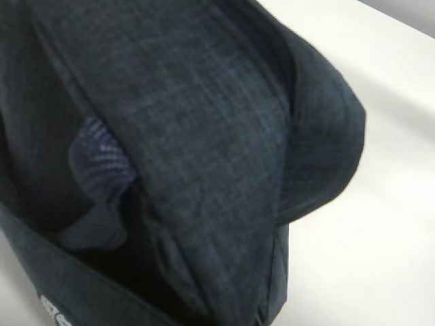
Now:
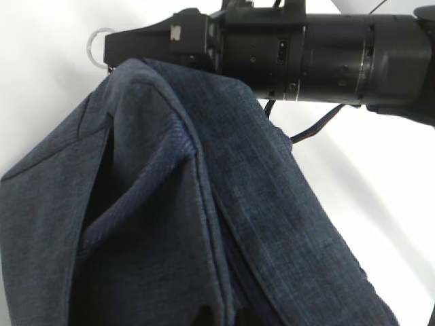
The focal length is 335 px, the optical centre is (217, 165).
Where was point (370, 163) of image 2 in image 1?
[385, 64]
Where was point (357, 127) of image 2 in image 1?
[356, 35]
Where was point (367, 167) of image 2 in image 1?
[383, 69]
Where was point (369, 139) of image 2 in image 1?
[374, 42]
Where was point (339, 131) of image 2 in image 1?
[336, 44]
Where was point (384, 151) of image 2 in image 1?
[396, 48]
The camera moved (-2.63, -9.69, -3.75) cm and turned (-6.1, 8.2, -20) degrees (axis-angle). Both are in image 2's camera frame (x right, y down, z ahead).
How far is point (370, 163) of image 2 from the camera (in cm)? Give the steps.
In image 1: (385, 64)
Lens distortion: small
Corrected for the turn = (385, 64) rotated by (6.1, -8.2, 20) degrees = (362, 87)
Shift in y = 87 − 163 = -76 px
Pixels from centre = 87 − 165 = -78 px
Depth = (focal length × move down − pixels from centre × move ahead) / shift = (335 × (-9.69) − (-78) × (-3.75)) / (-76) = (-3246.15 − 292.5) / (-76) = -3538.65 / (-76) = 46.6 cm
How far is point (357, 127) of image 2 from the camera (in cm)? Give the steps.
In image 1: (356, 35)
Lens distortion: small
Corrected for the turn = (356, 35) rotated by (6.1, -8.2, 20) degrees = (348, 49)
Shift in y = 49 − 127 = -78 px
Pixels from centre = 49 − 165 = -116 px
Depth = (focal length × move down − pixels from centre × move ahead) / shift = (335 × (-9.69) − (-116) × (-3.75)) / (-78) = (-3246.15 − 435) / (-78) = -3681.15 / (-78) = 47.2 cm
